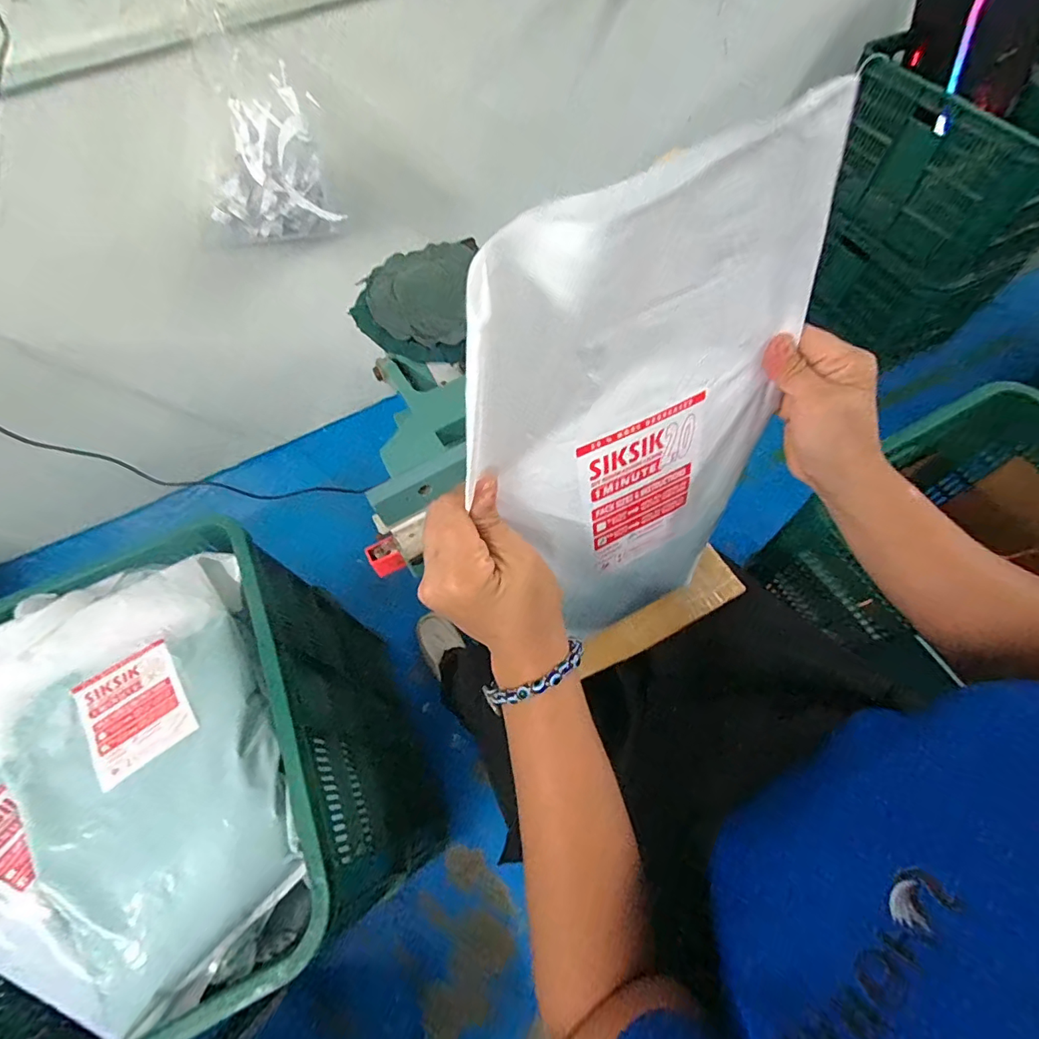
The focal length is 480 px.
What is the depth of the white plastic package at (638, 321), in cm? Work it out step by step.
Opposite edges: (855, 76), (571, 633)
Actual size: about 41.3 cm
Apparent size = sqrt((855 - 571)^2 + (633 - 76)^2) = 625 px
Depth = focal length * actual size / apparent size = 480 * 41.3 / 625 = 31.7 cm
